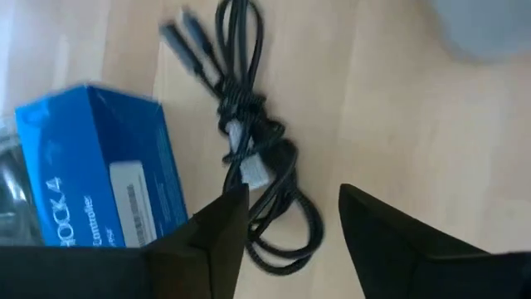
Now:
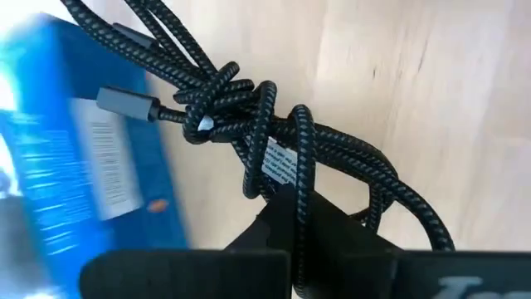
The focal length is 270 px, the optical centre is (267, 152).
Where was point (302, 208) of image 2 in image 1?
on the gripper
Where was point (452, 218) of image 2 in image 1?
hidden
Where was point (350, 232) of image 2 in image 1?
on the gripper
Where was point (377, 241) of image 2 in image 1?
on the gripper
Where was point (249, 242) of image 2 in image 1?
on the gripper
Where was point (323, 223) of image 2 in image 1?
on the gripper
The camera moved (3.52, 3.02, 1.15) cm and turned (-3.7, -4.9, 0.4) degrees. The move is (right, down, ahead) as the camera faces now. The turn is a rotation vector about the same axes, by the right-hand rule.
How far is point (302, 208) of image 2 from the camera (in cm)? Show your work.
Same point in image 1: it moves with the camera, so can't triangulate
Depth ≈ 8.3 cm
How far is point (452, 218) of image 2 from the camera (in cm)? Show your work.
Same point in image 1: hidden, so can't triangulate
Depth ≈ 13.8 cm
